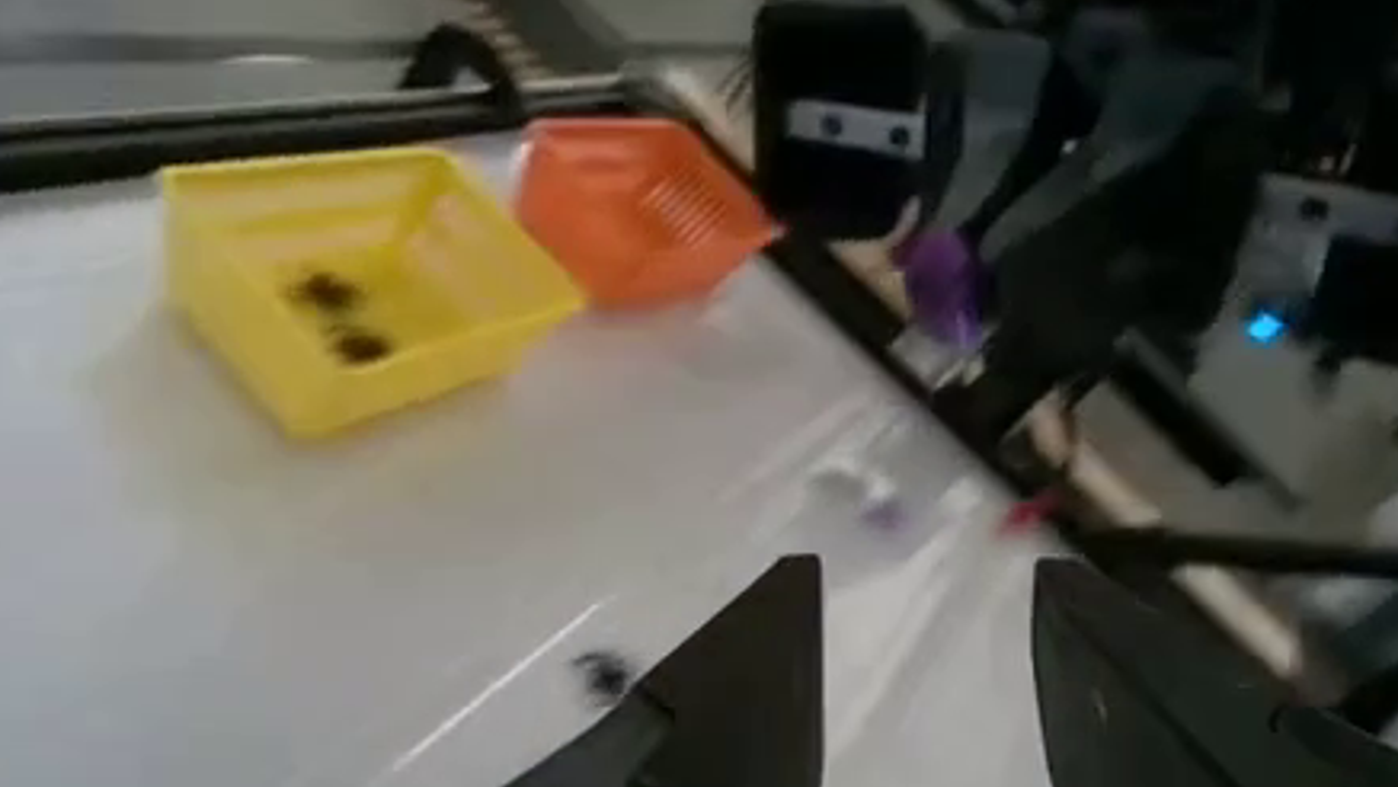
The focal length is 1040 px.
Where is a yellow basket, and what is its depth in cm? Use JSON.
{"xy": [363, 286], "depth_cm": 49.0}
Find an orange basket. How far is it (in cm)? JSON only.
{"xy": [641, 190], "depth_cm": 72.0}
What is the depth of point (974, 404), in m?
0.790
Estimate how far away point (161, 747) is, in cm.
31.0
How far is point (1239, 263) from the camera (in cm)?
22.9
